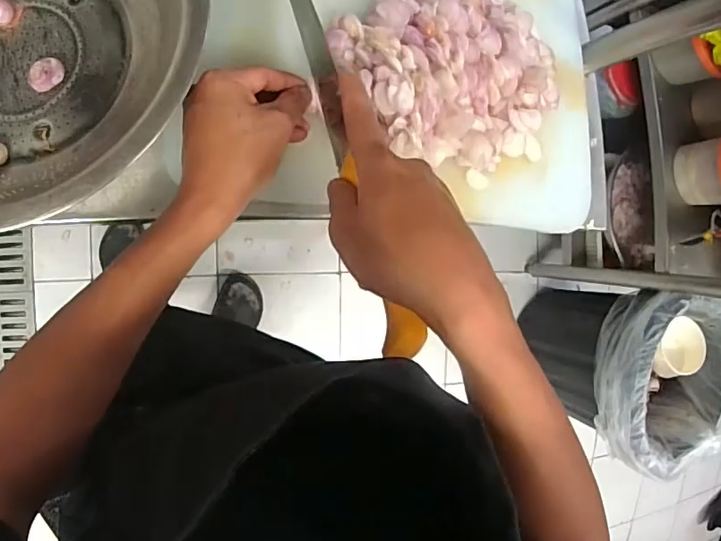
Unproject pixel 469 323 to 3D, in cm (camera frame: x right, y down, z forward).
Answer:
(5.7, 2.6, 27.9)

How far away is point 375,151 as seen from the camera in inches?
12.25

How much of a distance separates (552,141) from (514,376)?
0.936 ft

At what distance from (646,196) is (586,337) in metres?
0.394

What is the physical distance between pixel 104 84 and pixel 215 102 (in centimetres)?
12.4

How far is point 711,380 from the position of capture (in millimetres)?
1177

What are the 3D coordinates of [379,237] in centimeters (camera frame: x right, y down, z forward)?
(1.0, -1.8, 29.2)

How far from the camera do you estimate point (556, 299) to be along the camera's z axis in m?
1.500

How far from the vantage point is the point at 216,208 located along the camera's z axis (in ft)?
1.059

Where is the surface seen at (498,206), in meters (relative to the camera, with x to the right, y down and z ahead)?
(0.123, -0.056, 0.470)

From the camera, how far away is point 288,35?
414 mm

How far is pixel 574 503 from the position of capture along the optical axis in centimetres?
30.5

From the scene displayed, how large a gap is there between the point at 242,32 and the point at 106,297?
0.795 ft

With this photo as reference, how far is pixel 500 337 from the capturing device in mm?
286

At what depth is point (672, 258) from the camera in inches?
39.92

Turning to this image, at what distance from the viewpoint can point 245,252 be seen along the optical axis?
1.252 metres

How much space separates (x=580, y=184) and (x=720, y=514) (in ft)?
7.393
